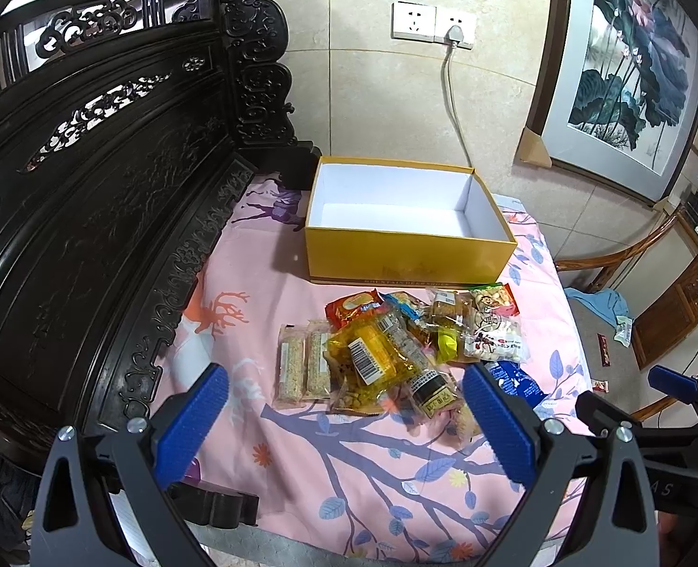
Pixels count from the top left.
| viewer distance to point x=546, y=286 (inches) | 19 |
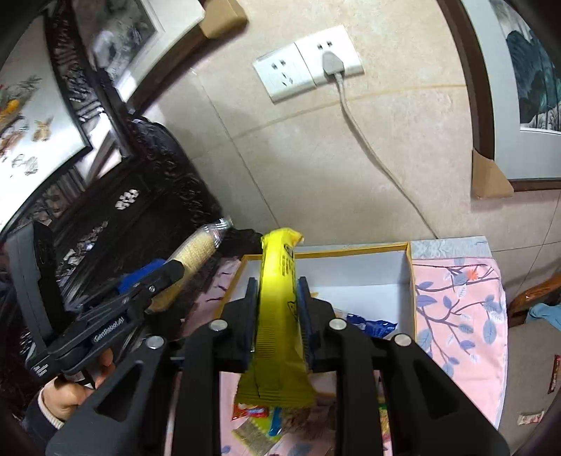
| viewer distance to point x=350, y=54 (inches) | 9 |
